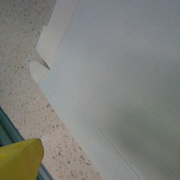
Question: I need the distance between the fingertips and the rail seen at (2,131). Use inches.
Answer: 9.9

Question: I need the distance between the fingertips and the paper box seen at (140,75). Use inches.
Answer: 2.2

